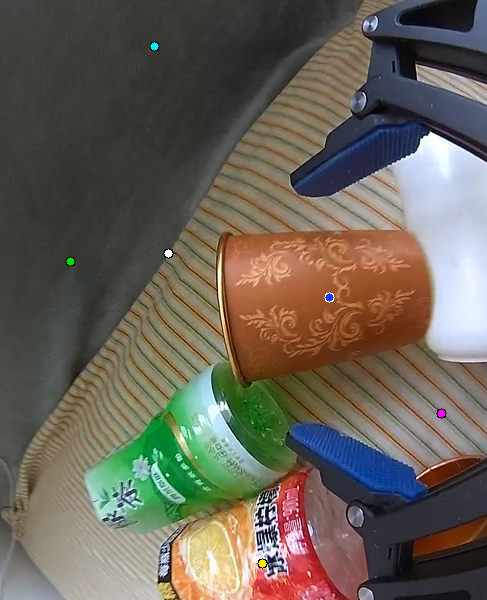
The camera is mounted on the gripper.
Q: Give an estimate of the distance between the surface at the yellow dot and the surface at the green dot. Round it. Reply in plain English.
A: Estimated: 20cm.
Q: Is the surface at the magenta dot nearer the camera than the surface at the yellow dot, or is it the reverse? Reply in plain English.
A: The surface at the yellow dot is closest.
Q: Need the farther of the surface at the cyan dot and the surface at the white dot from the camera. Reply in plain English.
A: Farther: the surface at the white dot
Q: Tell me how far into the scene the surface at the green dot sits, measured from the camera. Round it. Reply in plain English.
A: Around 19cm.
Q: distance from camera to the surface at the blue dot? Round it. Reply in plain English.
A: Maybe 11cm.
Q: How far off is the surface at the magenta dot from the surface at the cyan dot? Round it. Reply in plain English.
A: My estimate is 26cm.
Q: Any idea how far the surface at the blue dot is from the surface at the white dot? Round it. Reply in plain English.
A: I get 14cm.
